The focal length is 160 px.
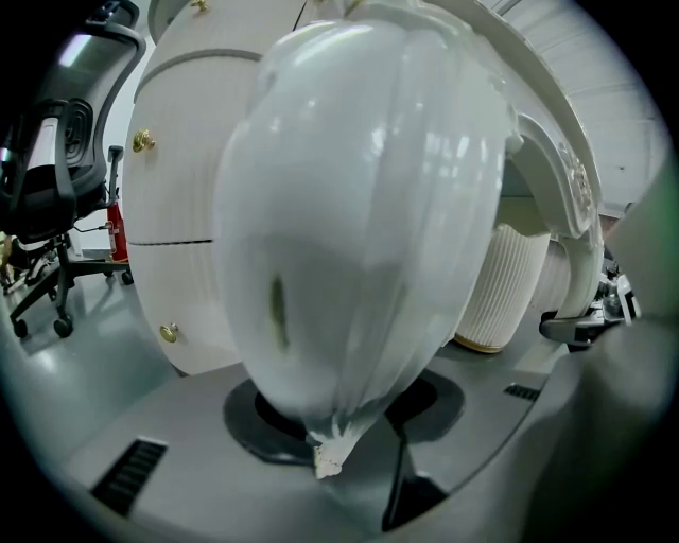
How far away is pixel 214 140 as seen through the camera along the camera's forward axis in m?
0.106
